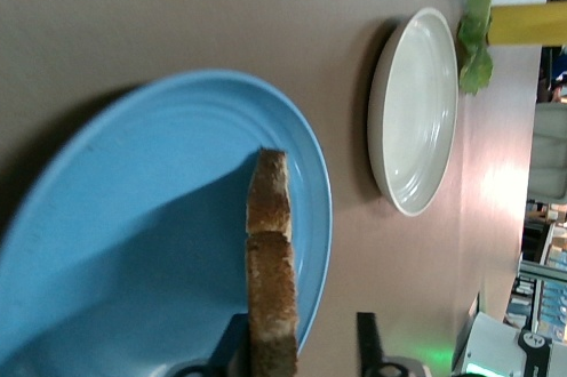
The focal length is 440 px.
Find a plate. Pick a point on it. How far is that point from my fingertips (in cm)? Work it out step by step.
Where the fingertips would meet: pixel (306, 337), depth ≈ 16.4 cm
Plate: pixel (413, 102), depth ≈ 45.8 cm
Ahead = object depth − fingertip depth = 45.8 − 16.4 = 29.4 cm
Right of the fingertips ≈ 9.2 cm
Down from the fingertips ≈ -13.3 cm
Distance = √(ahead² + right² + down²) = √(29.4² + 9.2² + (-13.3)²) = 33.6 cm
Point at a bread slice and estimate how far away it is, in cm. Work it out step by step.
Pixel: (270, 257)
Opposite edges: (248, 295), (295, 294)
Apparent size = √((295 − 248)² + (295 − 294)²) = 47 px
True size ≈ 1.6 cm
Distance from the camera = focal length × true size ÷ apparent size = 440 × 1.6 ÷ 47 = 15.0 cm
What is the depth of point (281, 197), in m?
0.18
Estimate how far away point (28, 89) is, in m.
0.16
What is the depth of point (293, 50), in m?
0.28
